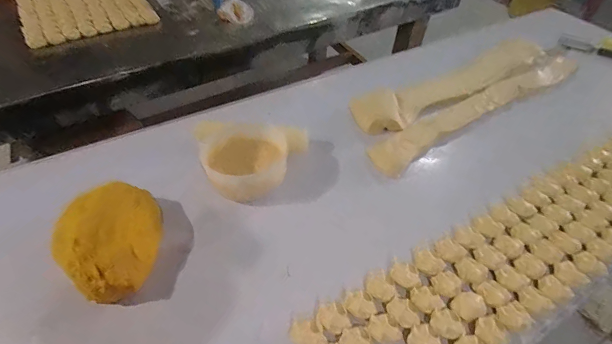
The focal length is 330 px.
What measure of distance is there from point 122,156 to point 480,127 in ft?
2.89

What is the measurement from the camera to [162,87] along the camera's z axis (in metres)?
1.14

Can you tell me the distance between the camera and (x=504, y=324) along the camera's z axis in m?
0.55

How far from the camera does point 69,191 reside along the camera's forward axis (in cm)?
67.4

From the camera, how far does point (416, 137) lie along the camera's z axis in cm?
82.5

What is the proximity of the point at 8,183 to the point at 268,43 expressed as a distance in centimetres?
94.4

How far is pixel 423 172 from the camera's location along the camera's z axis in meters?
0.77

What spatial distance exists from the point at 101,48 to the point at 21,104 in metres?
0.32

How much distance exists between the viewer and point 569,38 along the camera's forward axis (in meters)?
1.23

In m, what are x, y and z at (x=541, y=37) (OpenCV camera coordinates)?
(0.897, -0.512, 1.275)

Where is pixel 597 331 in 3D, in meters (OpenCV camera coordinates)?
(1.108, 0.605, 1.272)

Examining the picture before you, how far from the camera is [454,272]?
2.055 ft

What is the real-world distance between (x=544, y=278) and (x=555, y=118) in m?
0.51

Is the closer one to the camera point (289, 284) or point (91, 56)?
point (289, 284)

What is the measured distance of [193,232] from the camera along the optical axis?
634 mm

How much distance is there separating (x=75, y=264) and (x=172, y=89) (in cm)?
79.2

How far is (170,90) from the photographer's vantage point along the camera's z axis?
46.12 inches

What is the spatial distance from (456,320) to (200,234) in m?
0.47

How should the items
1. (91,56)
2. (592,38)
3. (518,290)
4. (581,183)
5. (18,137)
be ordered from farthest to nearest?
(592,38)
(91,56)
(18,137)
(581,183)
(518,290)

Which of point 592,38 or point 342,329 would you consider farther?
point 592,38

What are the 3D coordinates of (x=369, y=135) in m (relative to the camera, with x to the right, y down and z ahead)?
(0.155, -0.090, 0.813)

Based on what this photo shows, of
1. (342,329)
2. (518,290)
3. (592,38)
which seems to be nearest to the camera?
(342,329)

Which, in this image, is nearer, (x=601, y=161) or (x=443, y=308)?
(x=443, y=308)
